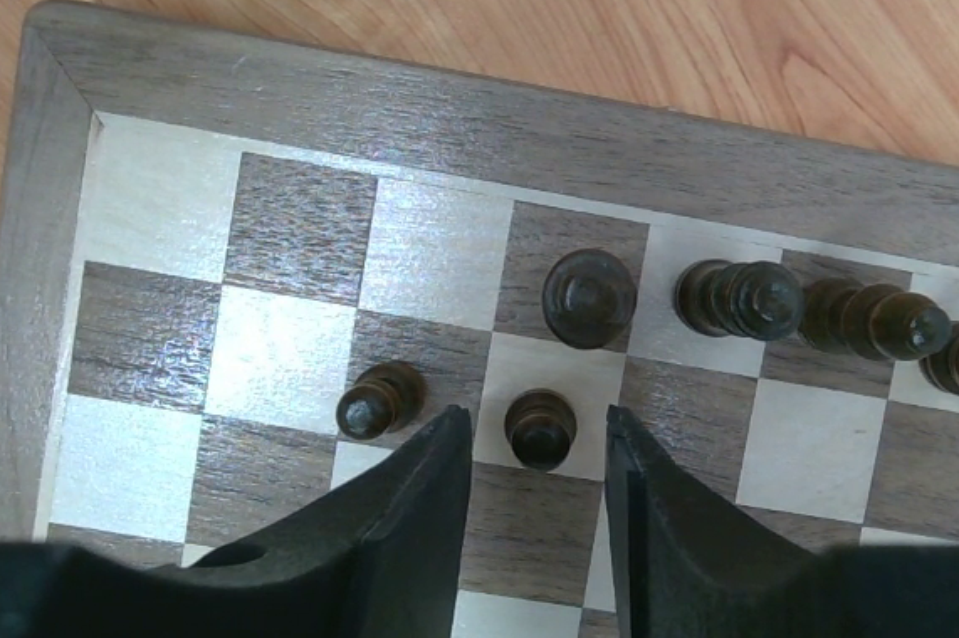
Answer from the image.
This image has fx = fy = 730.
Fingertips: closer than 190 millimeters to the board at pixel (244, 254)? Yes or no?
Yes.
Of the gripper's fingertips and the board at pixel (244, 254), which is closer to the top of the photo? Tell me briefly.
The board at pixel (244, 254) is nearer the top of the photo than the gripper's fingertips.
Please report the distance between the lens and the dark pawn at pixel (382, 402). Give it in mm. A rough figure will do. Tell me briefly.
Depth: 138 millimeters.
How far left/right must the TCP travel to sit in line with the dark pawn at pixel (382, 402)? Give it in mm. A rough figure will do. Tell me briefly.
Approximately 29 millimeters left.
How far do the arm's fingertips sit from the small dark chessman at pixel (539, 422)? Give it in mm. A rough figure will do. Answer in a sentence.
It's 1 millimeter.
